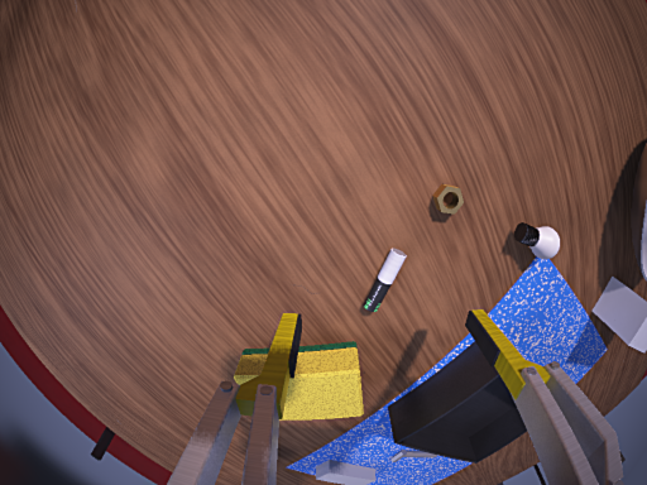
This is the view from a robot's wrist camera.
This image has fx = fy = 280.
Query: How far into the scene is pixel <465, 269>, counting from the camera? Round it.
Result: Estimated at 18 centimetres.
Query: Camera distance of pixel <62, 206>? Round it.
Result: I'd say 17 centimetres.
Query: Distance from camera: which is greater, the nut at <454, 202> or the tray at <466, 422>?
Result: That's the tray.
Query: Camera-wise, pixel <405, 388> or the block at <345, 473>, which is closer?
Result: Pixel <405, 388> is the nearer one.
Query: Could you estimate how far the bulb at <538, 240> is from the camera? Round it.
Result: Estimated at 15 centimetres.
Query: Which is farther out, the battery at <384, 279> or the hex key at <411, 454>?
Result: My answer is the hex key.
